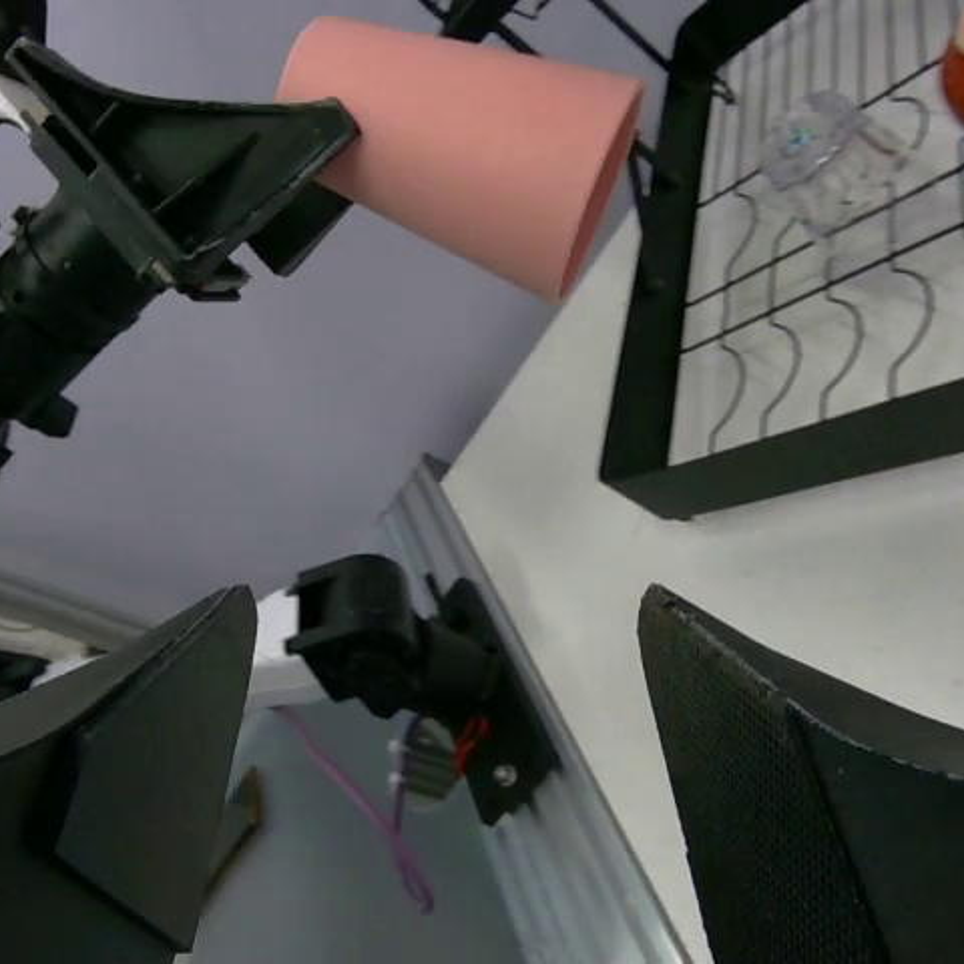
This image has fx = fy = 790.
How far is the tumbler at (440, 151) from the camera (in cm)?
28.6
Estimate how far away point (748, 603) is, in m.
0.419
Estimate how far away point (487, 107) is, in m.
0.280
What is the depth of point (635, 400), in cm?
47.6
